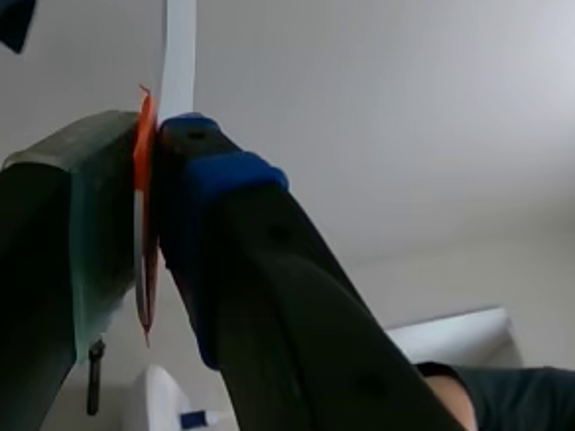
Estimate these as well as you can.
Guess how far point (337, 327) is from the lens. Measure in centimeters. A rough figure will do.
8cm
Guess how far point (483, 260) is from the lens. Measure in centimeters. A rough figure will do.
255cm
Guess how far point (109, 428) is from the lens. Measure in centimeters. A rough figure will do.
239cm
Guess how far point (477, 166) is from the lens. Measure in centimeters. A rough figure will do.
199cm
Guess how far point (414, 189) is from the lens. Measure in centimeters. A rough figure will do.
205cm
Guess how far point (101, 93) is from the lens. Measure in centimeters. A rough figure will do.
138cm
